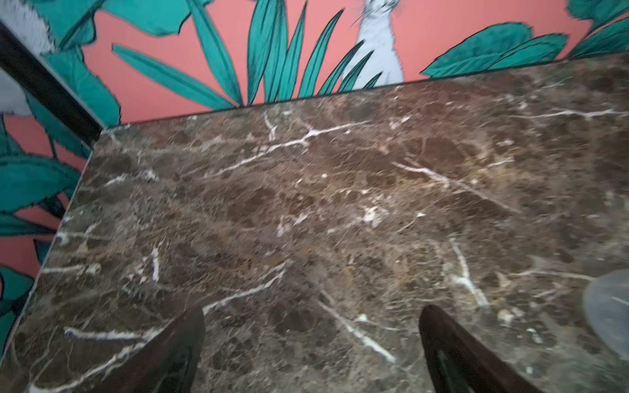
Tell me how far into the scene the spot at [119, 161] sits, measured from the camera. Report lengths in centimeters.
34 cm
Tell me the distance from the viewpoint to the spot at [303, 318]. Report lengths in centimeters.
22 cm
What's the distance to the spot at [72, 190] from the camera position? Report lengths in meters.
0.37 m
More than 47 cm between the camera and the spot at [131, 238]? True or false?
False
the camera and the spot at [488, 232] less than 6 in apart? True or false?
False
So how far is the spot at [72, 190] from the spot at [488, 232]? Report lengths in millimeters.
621 mm
